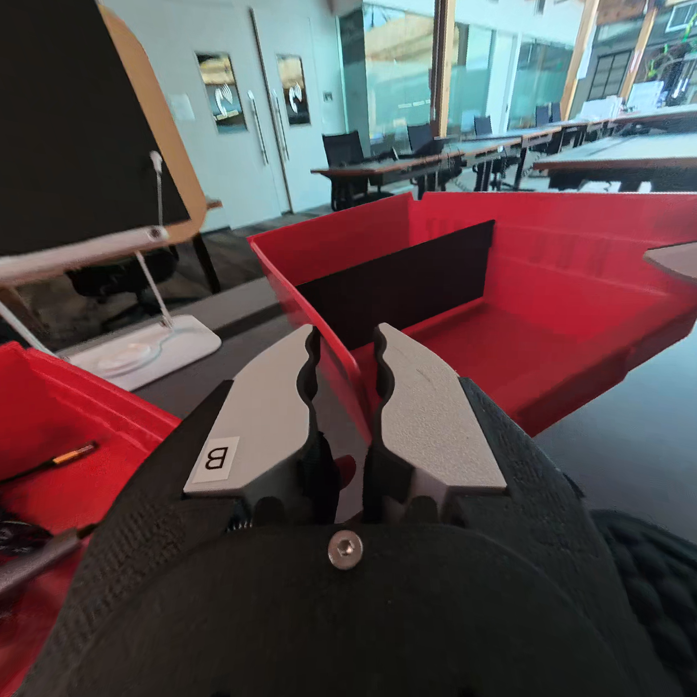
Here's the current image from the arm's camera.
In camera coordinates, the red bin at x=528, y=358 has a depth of 225 millimeters.
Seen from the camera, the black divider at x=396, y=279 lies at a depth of 244 millimeters.
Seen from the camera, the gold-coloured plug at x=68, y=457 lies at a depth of 275 millimeters.
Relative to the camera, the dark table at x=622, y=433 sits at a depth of 247 millimeters.
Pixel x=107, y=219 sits 324 millimeters from the camera.
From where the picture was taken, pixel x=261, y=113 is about 4137 millimeters away.
